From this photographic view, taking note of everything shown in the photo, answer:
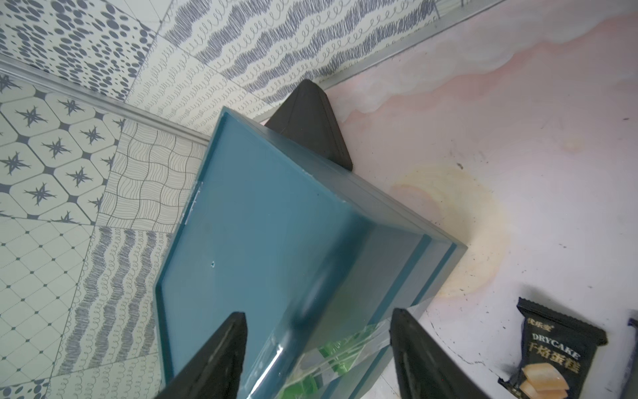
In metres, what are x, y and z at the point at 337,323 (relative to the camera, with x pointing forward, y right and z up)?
(0.114, 0.011, -0.060)

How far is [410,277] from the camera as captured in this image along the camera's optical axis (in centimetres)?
15.7

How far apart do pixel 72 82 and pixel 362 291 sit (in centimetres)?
87.7

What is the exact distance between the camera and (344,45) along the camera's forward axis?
40.1cm

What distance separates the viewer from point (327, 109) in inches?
15.68

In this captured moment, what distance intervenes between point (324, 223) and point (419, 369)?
58 mm

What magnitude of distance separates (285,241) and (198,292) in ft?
0.36

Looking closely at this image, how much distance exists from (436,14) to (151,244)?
2.951ft

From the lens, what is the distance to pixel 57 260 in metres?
0.57

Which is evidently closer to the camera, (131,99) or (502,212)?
(502,212)

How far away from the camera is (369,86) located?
0.39 m

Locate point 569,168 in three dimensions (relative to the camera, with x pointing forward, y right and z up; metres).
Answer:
(0.207, 0.235, 0.024)

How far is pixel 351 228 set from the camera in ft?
0.31

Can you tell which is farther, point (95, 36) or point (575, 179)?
point (95, 36)

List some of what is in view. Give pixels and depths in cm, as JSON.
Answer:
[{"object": "cabinet", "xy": [258, 207], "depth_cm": 13.9}]

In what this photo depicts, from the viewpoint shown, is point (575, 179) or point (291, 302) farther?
point (575, 179)

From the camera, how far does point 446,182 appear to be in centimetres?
27.4

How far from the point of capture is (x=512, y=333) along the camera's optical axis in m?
0.21
